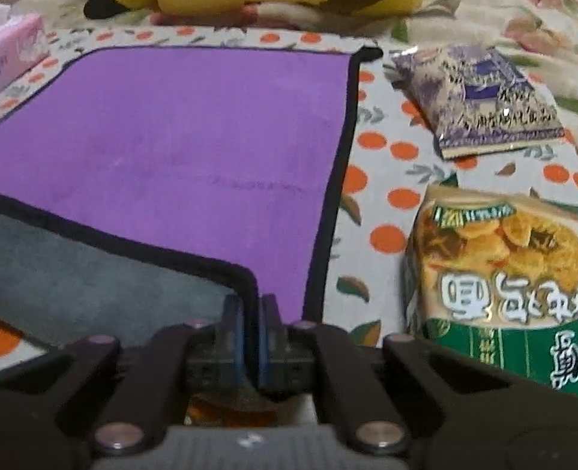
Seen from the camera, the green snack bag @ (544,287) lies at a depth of 167 millimeters.
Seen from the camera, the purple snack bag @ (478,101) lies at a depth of 287 millimeters.
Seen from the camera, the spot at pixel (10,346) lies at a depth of 189 millimeters.
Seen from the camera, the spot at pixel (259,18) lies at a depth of 490 millimeters.
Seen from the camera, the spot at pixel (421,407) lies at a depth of 70 millimeters.
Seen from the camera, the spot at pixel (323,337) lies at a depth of 98 millimeters.
